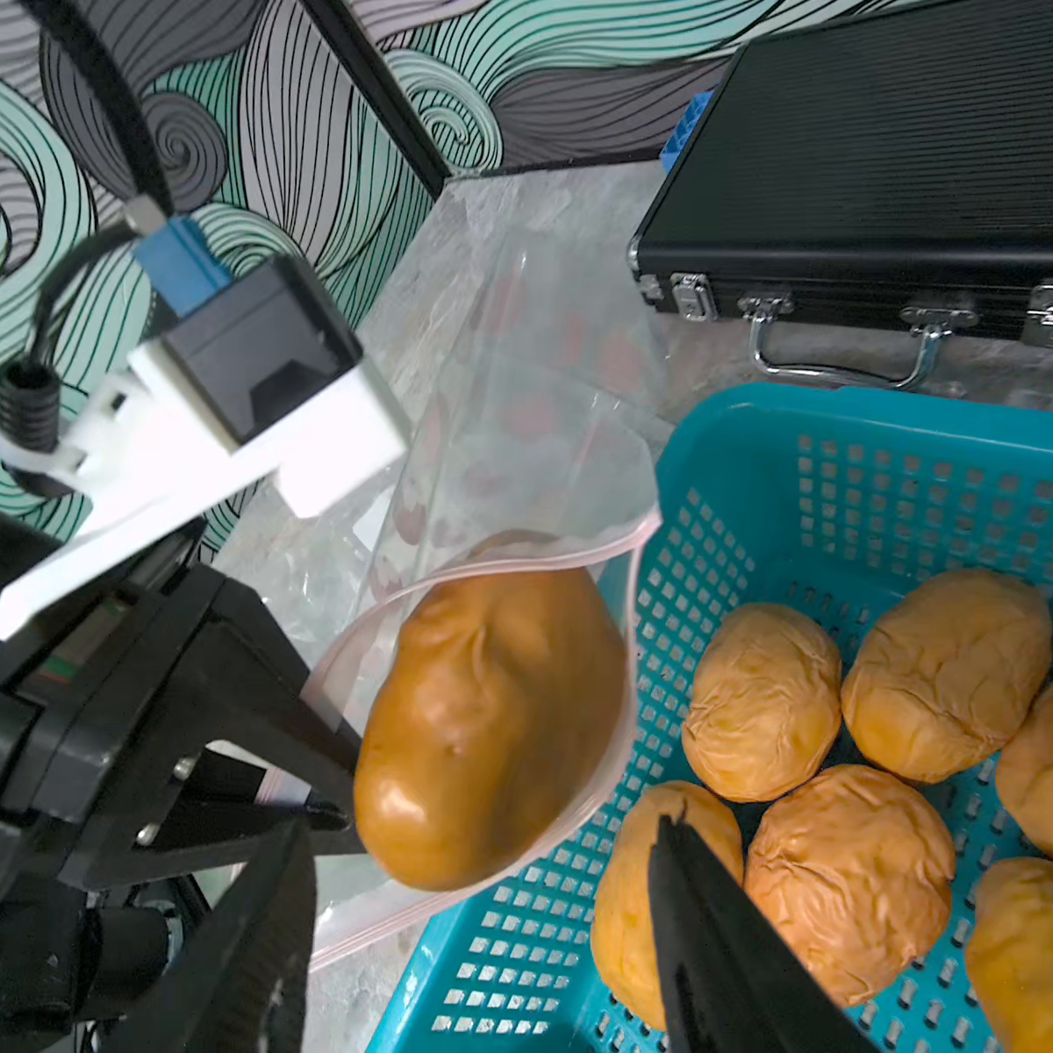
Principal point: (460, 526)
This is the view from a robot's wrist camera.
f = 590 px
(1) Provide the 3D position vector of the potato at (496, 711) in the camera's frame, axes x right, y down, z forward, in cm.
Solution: (0.3, 3.9, 13.2)
